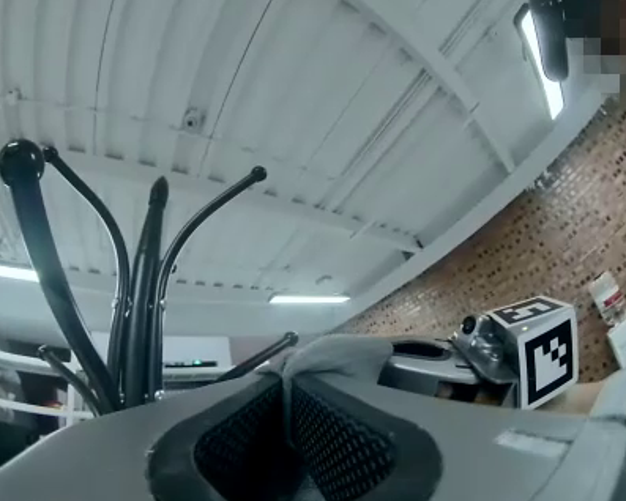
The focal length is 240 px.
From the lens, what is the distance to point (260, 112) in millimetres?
1311

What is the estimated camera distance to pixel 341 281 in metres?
3.59

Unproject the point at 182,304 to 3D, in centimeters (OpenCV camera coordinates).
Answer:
(-162.5, 70.1, 267.6)

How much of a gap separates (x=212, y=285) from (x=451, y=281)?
2879 millimetres

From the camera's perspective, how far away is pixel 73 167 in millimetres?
980

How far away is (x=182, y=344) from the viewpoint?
139.48 inches

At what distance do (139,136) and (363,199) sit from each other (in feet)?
6.23

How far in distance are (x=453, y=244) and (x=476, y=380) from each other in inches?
117.69

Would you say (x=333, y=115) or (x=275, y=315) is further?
(x=275, y=315)

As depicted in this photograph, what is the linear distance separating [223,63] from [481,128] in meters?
1.90

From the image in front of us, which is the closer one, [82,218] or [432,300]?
[82,218]

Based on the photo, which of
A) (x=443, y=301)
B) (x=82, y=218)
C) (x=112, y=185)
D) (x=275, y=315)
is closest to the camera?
(x=112, y=185)

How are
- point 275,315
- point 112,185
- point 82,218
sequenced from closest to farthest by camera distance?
point 112,185 → point 82,218 → point 275,315

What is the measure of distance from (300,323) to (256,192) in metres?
2.79

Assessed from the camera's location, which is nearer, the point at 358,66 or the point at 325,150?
the point at 358,66

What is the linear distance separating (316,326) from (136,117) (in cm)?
401.9

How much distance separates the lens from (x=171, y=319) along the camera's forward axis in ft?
9.05

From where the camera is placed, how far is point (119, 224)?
160.1 cm

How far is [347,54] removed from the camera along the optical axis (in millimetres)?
1156

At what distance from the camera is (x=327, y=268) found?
314.4 cm

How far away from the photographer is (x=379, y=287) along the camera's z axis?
11.447ft

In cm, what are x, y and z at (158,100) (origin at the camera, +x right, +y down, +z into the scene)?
(-84.9, -86.4, 103.4)

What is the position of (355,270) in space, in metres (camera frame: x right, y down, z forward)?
(0.609, 0.281, 3.410)
